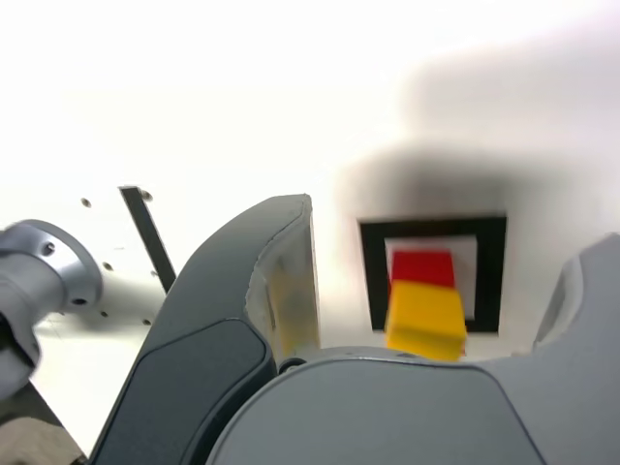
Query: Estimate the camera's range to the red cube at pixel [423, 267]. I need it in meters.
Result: 0.25 m
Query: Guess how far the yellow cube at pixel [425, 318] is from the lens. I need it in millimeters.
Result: 215 mm
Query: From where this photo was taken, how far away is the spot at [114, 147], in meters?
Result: 0.29 m
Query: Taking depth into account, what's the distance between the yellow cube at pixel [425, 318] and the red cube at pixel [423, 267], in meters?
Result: 0.05 m
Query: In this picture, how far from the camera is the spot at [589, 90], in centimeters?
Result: 20 cm
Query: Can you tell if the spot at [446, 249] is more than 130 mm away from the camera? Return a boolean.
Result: true
